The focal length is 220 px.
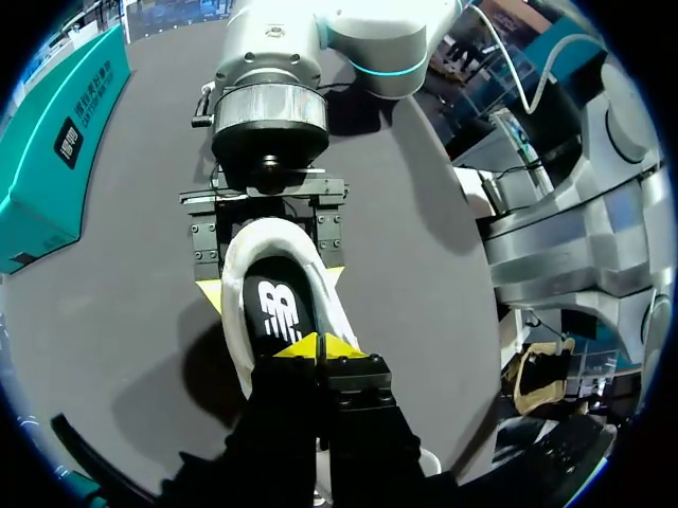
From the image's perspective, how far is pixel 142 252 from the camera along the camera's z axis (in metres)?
0.18

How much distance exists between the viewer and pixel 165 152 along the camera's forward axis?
0.678 ft

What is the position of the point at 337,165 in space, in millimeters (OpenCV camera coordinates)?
(9, -113, 279)

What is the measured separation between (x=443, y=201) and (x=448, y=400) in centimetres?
32.3

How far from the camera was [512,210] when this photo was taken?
0.80 meters

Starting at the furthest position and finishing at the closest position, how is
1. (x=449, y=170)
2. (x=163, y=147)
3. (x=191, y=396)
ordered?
(x=449, y=170), (x=163, y=147), (x=191, y=396)

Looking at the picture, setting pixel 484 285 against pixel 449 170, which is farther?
pixel 449 170

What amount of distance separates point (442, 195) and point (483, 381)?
0.35m

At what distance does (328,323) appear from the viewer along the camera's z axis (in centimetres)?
14.1

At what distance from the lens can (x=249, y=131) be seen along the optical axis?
0.09 m

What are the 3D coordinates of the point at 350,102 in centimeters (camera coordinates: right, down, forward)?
(3.4, -25.6, 32.0)

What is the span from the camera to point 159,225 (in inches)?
7.54

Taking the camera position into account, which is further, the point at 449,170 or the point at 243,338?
the point at 449,170

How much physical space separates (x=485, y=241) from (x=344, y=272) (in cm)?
67.5

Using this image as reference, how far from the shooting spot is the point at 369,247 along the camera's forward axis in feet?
0.87

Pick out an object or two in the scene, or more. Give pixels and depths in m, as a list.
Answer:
- black insole [278, 311]: 0.174 m

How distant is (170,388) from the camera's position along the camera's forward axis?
6.14 inches

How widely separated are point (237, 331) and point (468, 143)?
1.64 m
